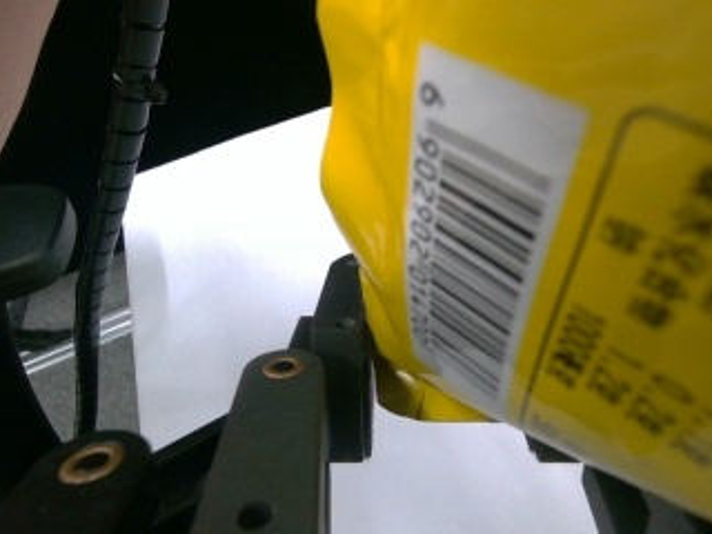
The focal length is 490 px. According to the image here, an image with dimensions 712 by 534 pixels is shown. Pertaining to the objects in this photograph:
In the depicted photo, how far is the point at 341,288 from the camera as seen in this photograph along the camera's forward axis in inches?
4.07

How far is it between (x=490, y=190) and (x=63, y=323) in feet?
4.597

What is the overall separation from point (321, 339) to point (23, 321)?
1.473 m

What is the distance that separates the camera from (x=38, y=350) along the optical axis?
1.224 metres

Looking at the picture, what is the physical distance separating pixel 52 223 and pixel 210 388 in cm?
12.2

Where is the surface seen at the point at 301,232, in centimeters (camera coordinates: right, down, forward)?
(-3.4, -2.2, 31.5)

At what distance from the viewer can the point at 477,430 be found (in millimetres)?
201

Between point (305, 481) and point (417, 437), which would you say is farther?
point (417, 437)

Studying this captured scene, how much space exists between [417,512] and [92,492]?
0.150m

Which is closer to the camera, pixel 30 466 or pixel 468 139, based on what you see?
pixel 468 139

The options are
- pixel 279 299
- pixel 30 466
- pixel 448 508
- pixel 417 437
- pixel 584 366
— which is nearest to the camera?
pixel 584 366

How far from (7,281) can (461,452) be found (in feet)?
0.729

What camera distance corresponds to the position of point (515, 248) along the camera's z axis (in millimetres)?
52

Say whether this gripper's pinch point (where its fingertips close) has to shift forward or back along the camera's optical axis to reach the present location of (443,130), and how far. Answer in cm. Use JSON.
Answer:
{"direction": "back", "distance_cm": 5.0}

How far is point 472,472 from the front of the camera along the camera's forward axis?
189mm

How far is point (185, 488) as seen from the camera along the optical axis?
7.4 cm

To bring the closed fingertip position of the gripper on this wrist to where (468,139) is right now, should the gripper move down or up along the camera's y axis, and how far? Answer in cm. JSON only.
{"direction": "up", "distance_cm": 2.2}

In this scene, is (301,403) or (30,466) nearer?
(301,403)

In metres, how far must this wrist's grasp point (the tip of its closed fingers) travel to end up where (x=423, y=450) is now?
0.114

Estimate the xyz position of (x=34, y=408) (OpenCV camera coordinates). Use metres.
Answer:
(-0.212, 0.094, 0.339)

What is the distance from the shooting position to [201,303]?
0.290 m

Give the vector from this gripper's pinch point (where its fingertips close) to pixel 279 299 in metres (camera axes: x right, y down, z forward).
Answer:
(-0.061, 0.012, 0.167)

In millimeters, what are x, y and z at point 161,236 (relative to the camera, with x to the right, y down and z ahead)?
(-133, -21, 344)

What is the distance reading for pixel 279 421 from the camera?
0.067 metres

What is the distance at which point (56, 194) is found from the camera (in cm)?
28.9

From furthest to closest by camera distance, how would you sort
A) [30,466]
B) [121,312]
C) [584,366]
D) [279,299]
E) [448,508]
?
[121,312] > [30,466] > [279,299] > [448,508] > [584,366]

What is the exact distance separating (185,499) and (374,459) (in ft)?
0.466
